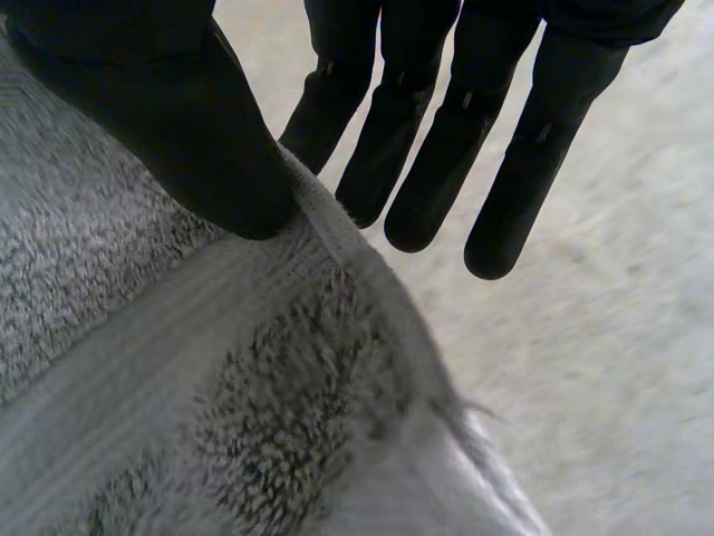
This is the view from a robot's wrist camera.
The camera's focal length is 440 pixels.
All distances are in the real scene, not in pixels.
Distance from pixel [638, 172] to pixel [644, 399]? Roughly 286 mm.
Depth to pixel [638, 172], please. Roughly 569 mm.
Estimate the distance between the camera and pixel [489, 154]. Roughly 626 mm.
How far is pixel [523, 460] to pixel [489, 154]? Roughly 406 mm.
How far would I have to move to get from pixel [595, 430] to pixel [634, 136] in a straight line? Roughly 381 mm.
